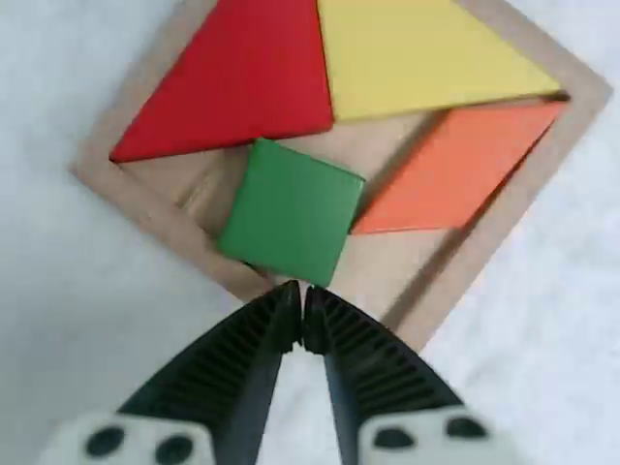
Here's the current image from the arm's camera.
1. If something were placed exactly halfway between the green square and the orange parallelogram, would it appear to the right of the green square?
Yes.
2. If this photo were placed immediately to the right of another photo, would the orange parallelogram be closer to the join than to this photo's outer edge?
No.
